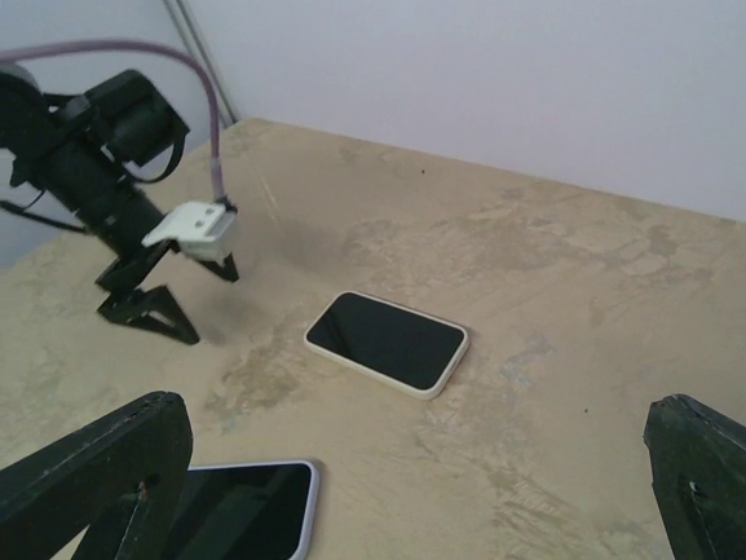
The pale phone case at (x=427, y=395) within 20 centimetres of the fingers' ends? no
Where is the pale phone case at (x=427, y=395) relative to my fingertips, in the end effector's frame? right: 0.7 centimetres, down: 22.3 centimetres, forward: 25.3 centimetres
